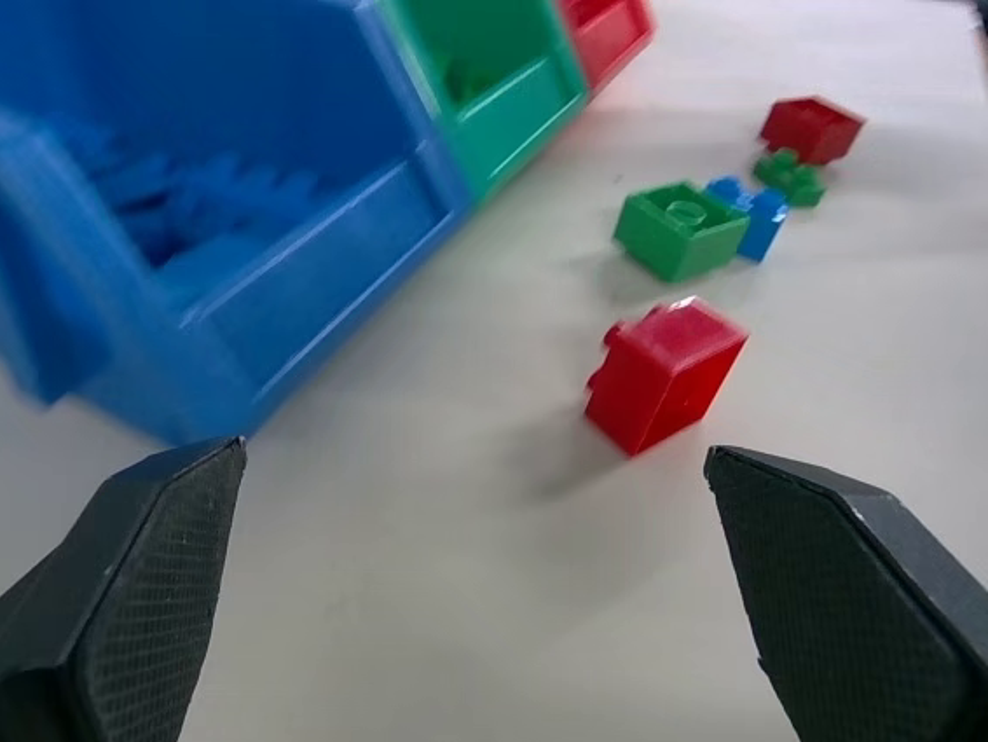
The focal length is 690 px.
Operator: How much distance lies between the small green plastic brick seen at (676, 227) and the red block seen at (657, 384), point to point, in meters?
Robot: Around 0.097 meters.
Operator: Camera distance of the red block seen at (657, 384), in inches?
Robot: It's about 6.9 inches away.
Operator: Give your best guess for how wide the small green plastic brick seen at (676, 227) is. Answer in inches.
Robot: Roughly 1.8 inches.
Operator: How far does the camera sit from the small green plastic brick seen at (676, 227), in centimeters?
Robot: I'd say 24.5 centimeters.
